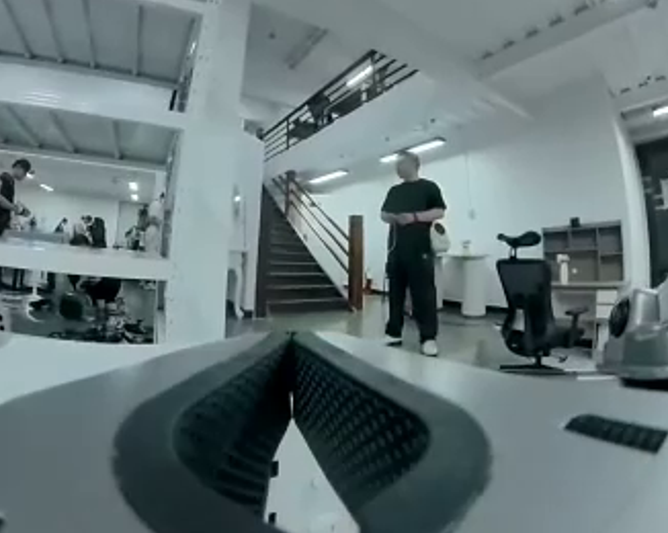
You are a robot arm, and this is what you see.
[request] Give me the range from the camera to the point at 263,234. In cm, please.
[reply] 357.4
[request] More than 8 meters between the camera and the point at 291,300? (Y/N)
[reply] N
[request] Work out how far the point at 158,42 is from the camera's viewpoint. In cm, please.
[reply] 83.1
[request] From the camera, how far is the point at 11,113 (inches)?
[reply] 21.9
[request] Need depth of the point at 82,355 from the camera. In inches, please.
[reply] 14.9
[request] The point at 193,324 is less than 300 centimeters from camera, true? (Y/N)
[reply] Y
